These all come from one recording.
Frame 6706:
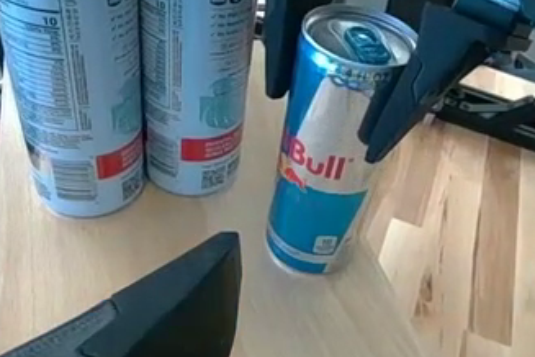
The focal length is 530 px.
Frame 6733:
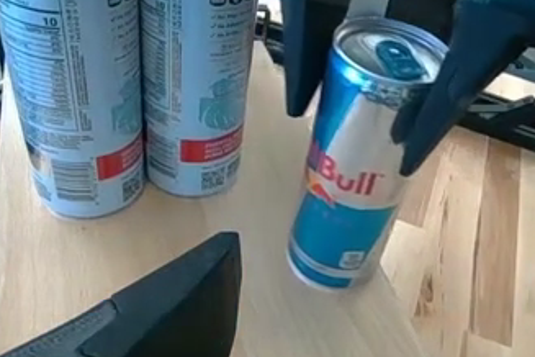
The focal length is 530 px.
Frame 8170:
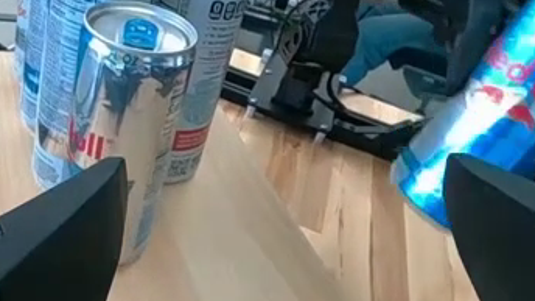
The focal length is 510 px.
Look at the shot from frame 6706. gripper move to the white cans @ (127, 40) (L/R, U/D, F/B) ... left by 10 cm, up by 3 cm, forward by 13 cm
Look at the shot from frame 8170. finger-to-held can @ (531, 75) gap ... 16 cm
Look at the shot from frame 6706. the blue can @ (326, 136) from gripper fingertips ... 13 cm
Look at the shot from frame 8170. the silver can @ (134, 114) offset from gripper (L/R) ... left by 6 cm
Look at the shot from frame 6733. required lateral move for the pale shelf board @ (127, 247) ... left
